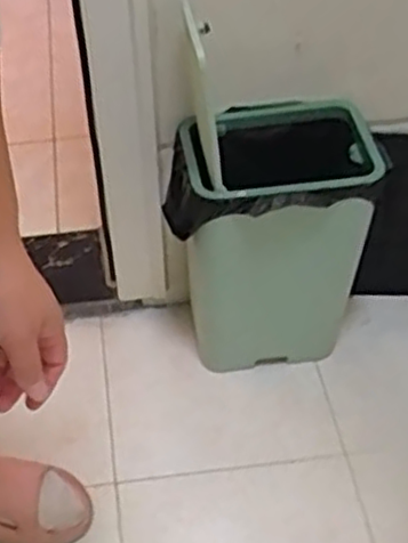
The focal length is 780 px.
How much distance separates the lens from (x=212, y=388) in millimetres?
1068

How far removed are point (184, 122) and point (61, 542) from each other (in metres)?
0.519

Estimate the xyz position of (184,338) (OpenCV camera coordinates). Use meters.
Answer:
(-0.029, 0.098, 1.130)

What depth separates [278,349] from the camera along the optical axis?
3.356ft

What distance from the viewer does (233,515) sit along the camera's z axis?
0.932m

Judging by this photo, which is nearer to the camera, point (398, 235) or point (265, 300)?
point (265, 300)

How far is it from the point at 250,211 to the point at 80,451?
1.329 ft

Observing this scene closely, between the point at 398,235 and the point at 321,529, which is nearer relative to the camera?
the point at 321,529

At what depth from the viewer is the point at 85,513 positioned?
36.23 inches

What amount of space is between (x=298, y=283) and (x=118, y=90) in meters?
0.309

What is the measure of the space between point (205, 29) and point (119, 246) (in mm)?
372

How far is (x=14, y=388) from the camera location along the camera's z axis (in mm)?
537

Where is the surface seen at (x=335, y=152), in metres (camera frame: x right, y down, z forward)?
(0.153, -0.138, 0.935)

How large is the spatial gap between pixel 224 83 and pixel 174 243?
0.246 metres

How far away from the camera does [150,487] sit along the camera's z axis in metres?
0.967

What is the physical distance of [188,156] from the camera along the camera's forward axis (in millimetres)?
884

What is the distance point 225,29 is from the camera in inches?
34.56

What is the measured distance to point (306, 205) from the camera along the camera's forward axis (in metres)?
0.853

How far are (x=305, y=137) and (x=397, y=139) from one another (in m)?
0.183

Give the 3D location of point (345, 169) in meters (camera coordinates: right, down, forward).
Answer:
(0.163, -0.117, 0.923)
